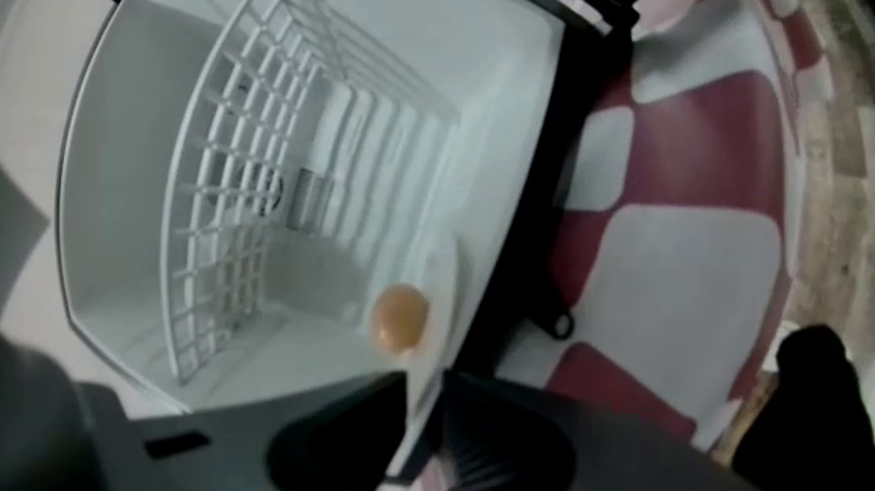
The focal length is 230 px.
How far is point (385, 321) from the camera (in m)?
0.157
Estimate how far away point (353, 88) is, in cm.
26.3
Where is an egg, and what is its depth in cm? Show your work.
Pixel: (400, 315)
Edge pixels: (400, 285), (400, 354)
Size in pixels = 354 - 285 = 69 px
Actual size: about 5.0 cm
Distance from the camera = focal length * actual size / size in pixels = 230 * 5.0 / 69 = 16.7 cm
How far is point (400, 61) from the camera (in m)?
0.189
